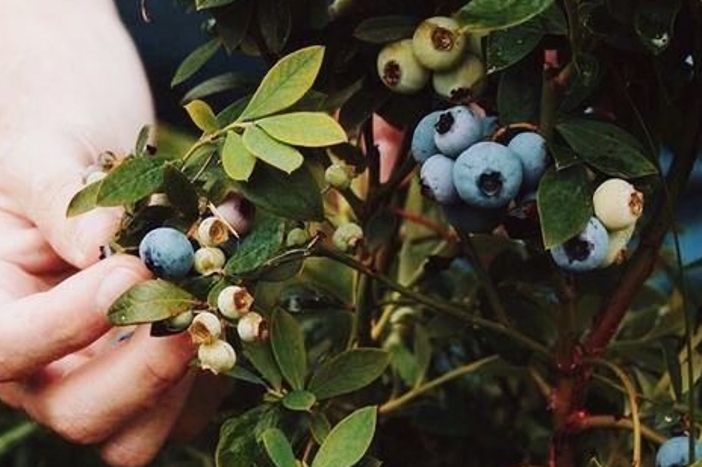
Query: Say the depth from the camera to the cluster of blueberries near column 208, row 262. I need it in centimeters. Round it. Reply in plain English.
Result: Around 60 cm.
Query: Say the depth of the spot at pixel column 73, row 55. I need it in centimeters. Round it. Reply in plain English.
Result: Around 96 cm.
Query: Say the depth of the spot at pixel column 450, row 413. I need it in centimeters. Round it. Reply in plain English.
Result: Around 76 cm.
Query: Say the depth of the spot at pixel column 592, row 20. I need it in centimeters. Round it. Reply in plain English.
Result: Around 59 cm.
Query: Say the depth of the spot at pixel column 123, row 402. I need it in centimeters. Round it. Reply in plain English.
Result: Around 71 cm.
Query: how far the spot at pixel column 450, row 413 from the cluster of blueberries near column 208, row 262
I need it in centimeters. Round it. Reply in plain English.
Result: Somewhere around 18 cm.
